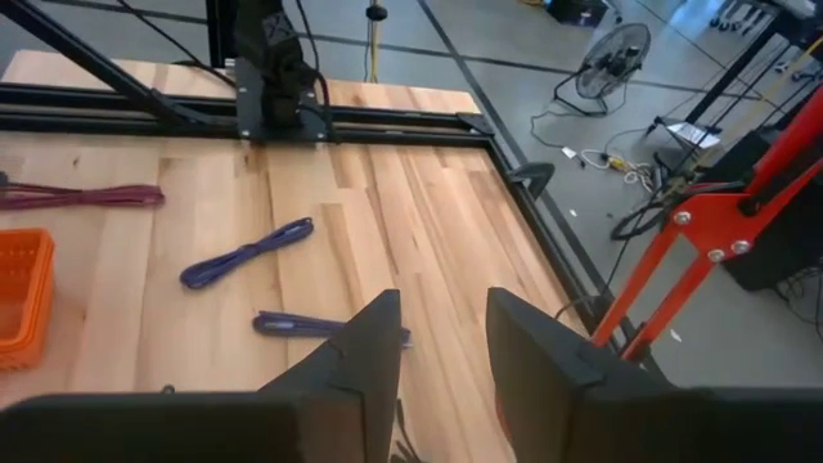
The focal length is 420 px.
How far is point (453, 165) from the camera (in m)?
0.71
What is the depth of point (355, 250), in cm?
54.3
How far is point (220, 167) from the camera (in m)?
0.57
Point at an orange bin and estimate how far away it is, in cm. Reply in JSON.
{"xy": [27, 245], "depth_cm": 37.2}
